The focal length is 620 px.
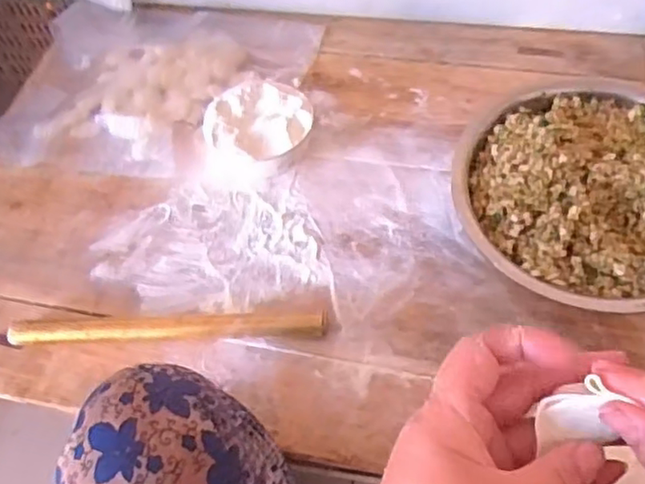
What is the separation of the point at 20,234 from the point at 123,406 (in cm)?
39.1

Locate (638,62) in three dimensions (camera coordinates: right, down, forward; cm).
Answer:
(38.2, -21.6, 74.7)

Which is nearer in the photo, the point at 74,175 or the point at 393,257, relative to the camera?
the point at 393,257

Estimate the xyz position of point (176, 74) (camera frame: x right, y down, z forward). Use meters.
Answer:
(-0.183, -0.210, 0.777)

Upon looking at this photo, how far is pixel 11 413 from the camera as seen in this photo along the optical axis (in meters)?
0.88

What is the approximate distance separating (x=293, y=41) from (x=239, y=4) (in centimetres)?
9.3

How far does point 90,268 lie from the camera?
65.7cm

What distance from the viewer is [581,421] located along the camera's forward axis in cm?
26.5

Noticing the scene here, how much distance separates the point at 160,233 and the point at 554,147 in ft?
1.35

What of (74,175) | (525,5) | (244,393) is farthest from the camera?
(525,5)

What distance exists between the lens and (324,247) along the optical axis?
652 millimetres

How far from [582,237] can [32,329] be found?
20.77 inches

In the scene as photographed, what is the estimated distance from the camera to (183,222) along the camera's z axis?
68.0 centimetres

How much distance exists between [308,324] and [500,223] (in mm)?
202

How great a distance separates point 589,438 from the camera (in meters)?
0.27

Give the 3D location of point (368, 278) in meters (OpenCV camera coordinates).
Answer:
(0.047, 0.037, 0.627)

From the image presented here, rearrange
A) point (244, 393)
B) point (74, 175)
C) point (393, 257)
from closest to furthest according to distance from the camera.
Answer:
point (244, 393) < point (393, 257) < point (74, 175)

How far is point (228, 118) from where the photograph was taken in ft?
2.18

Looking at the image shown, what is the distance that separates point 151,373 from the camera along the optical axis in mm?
406

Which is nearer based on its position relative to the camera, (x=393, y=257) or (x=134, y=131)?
(x=393, y=257)

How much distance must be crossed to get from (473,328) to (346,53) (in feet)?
1.30

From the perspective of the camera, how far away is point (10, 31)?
3.748ft

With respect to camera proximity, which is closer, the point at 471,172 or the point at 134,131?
the point at 471,172
